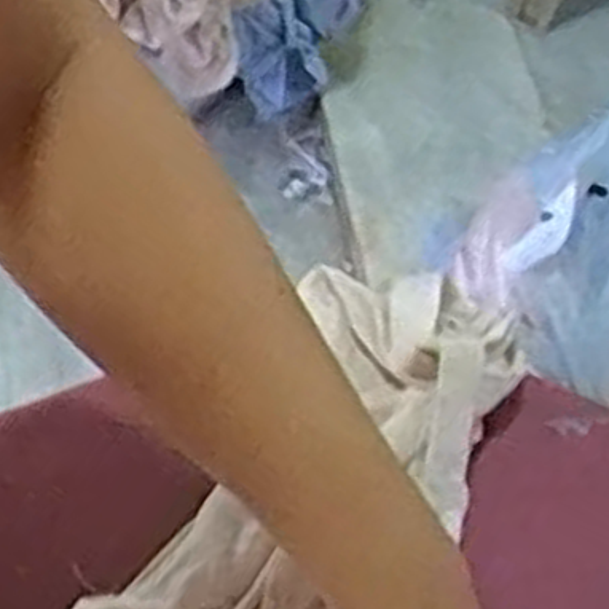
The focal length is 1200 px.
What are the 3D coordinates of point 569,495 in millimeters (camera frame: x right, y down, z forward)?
(112, 81, 536)

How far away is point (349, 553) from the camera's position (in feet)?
1.222

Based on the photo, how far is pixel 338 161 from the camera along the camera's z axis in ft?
5.284

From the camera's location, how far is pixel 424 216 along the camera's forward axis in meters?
1.581

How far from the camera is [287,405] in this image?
14.55 inches

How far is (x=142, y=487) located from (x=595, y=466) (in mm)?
194

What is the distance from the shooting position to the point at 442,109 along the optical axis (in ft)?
5.719

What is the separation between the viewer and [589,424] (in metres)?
0.543

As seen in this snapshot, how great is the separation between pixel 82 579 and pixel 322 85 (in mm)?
1159

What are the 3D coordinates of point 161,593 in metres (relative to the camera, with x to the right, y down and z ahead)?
(-0.057, 0.116, 0.481)

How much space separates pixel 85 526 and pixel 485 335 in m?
0.191

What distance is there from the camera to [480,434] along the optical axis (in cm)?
53.0

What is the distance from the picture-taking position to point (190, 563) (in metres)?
0.489

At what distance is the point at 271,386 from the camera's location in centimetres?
36.9

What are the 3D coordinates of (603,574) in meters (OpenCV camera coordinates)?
(0.122, 0.111, 0.517)
